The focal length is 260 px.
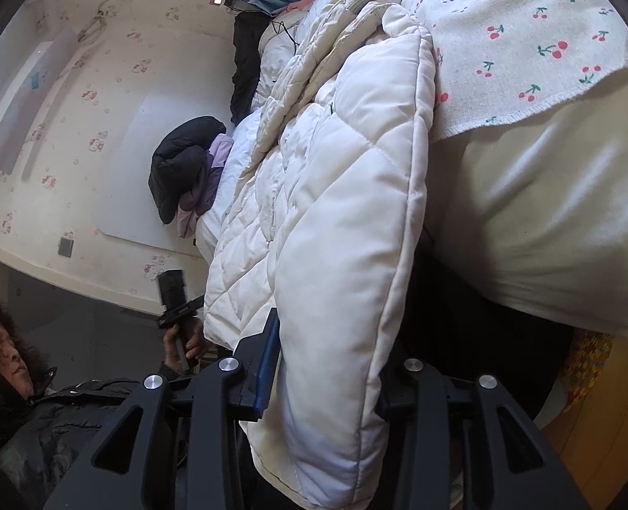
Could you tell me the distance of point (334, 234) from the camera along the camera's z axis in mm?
93

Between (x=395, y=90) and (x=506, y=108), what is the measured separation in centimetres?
5.2

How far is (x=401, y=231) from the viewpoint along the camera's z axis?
8.0cm

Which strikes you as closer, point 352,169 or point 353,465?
point 353,465

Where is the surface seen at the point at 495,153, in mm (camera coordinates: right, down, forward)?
(78, -43, 84)

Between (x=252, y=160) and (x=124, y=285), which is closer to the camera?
(x=252, y=160)

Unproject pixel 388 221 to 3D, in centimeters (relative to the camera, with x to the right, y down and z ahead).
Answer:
(2.4, -1.1, 8.2)

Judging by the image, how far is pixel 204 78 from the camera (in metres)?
1.08

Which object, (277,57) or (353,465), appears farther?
(277,57)

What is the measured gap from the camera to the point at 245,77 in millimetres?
953

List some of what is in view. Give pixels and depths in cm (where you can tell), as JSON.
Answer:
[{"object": "cream quilted coat", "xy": [332, 213], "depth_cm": 9.8}, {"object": "dark jacket", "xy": [182, 163], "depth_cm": 72.1}, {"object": "bed", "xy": [540, 238]}]

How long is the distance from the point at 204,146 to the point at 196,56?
83.8 cm

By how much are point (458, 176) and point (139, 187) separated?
1.25 meters

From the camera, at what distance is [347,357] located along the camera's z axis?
0.08 meters

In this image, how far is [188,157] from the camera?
2.422ft

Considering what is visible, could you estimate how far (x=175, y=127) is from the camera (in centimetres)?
102.6

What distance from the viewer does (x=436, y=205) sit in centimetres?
12.8

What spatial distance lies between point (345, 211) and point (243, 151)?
84.0 centimetres
